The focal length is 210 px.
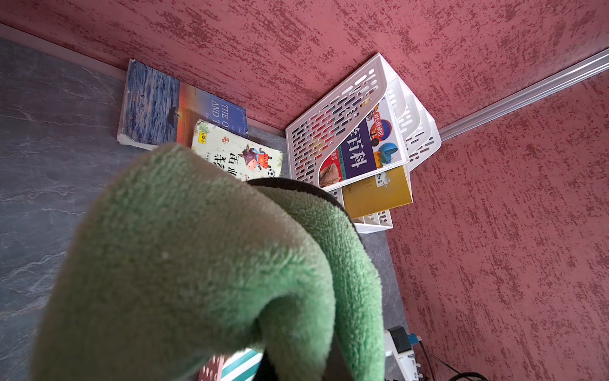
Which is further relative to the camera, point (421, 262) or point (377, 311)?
point (421, 262)

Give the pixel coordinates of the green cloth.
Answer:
(198, 264)

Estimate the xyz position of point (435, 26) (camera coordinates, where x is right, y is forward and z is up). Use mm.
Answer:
(234, 372, 266)

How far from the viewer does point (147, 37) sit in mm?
322

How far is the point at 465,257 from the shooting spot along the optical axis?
26.93 inches

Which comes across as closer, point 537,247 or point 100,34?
point 100,34

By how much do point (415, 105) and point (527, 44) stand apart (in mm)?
237

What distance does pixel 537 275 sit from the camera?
570mm

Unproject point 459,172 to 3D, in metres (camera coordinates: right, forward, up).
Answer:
(0.528, 0.718, 0.053)

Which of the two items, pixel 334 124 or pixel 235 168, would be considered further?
pixel 334 124

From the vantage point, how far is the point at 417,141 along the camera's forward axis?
1.785ft

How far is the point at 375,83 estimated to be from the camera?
0.39 m

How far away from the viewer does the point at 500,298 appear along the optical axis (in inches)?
24.25

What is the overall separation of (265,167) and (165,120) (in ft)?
0.62

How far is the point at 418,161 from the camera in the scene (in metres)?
0.63

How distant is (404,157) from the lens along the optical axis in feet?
1.33

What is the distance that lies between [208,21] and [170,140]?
0.18 metres

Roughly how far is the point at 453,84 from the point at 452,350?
2.465ft
